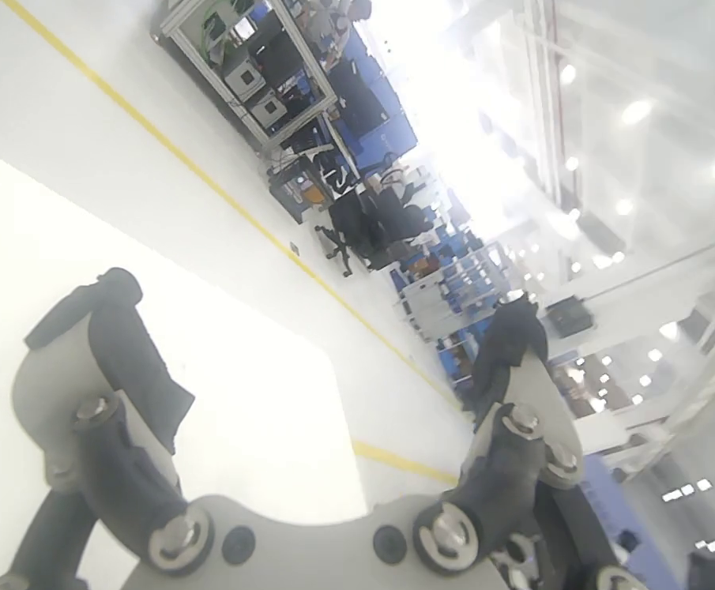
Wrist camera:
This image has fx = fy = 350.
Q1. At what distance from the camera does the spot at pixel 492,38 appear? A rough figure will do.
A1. Maybe 5.92 m.

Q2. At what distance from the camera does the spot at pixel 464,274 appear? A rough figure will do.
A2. Maybe 6.10 m.

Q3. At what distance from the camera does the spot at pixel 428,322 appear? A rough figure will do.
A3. Maybe 6.04 m.

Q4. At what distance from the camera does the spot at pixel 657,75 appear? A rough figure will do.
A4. Maybe 4.66 m.

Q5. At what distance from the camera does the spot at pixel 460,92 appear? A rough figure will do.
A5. Maybe 6.05 m.

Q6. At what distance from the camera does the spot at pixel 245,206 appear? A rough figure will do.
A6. Maybe 2.51 m.

